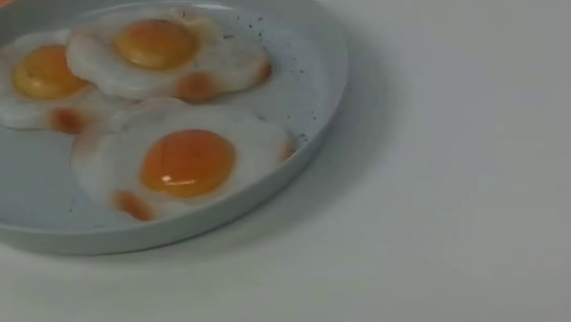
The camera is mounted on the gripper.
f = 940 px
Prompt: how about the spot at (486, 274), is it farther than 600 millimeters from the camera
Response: No.

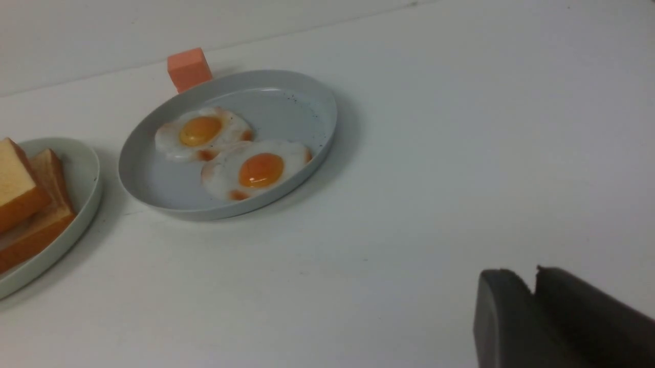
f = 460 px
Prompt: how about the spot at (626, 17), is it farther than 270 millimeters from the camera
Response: Yes.

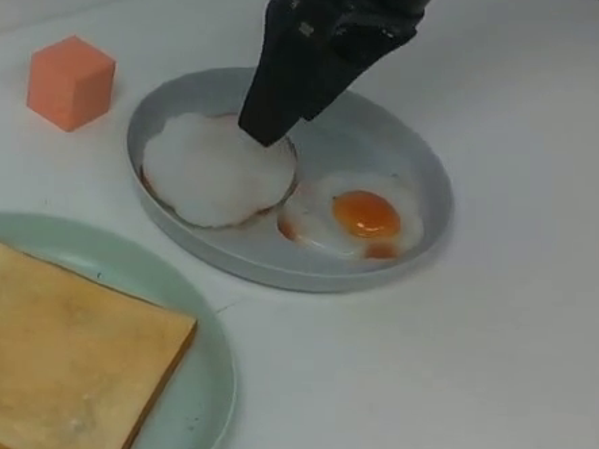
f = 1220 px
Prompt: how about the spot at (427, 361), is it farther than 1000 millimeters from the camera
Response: No.

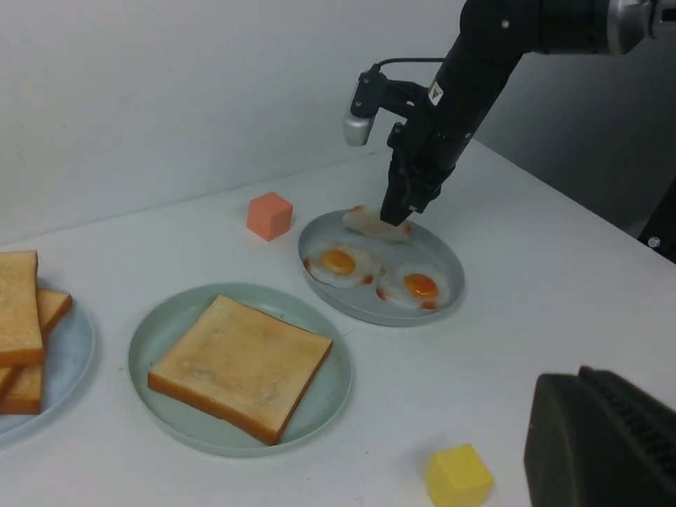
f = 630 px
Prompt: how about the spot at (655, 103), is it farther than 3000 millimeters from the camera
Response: No.

